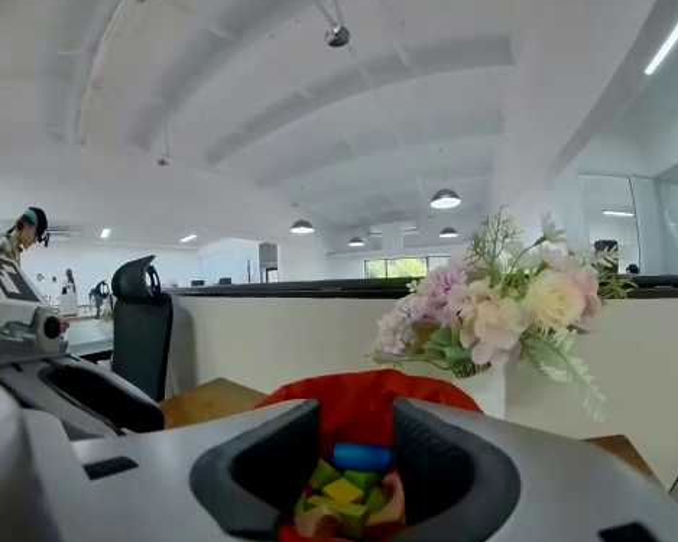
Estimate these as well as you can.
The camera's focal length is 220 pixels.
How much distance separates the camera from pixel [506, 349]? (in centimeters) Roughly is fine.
Its depth is about 12 centimetres.
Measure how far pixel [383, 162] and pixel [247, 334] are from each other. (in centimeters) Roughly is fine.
Looks like 431 centimetres.
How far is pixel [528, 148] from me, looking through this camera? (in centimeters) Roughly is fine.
Somewhere near 215 centimetres.
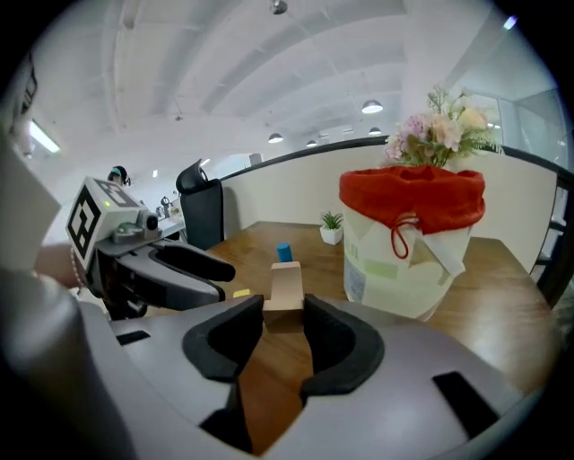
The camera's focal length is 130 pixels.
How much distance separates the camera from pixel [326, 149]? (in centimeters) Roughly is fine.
Its depth is about 40 centimetres.
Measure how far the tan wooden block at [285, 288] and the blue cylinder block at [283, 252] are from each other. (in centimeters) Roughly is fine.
Looks like 18 centimetres.
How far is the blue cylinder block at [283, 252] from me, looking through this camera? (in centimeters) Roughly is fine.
Somewhere near 29 centimetres.
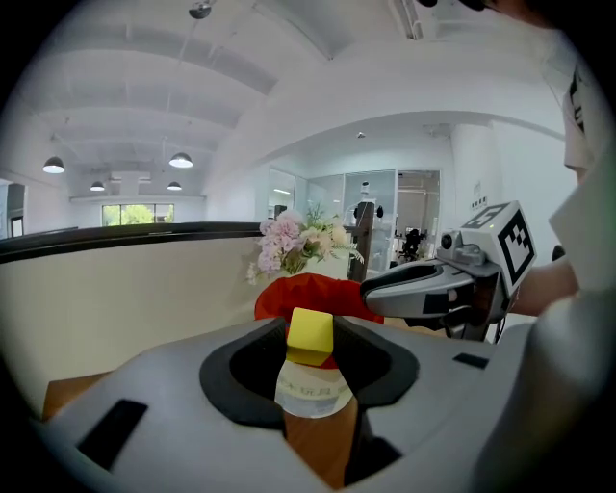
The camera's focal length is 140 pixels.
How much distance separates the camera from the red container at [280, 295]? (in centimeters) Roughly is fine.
Its depth is about 24 centimetres.
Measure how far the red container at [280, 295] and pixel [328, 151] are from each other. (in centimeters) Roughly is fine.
Looks like 405 centimetres.
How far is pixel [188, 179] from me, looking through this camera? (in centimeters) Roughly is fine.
Somewhere near 373 centimetres.
